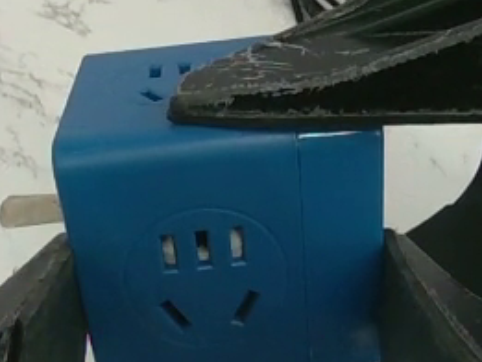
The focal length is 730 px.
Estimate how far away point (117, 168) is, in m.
0.125
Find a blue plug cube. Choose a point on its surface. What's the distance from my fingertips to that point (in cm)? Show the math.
Where the fingertips would meet: at (239, 253), depth ~ 14.9 cm
Blue plug cube: at (229, 244), depth ~ 13.2 cm
Forward = object depth - fingertip depth = 13.2 - 14.9 = -1.7 cm
Right of the fingertips ~ -0.1 cm
Down from the fingertips ~ -0.4 cm
Distance = sqrt(forward**2 + right**2 + down**2) = sqrt((-1.7)**2 + (-0.1)**2 + (-0.4)**2) = 1.7 cm
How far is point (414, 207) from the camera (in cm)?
55.3
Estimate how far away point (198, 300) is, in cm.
13.5
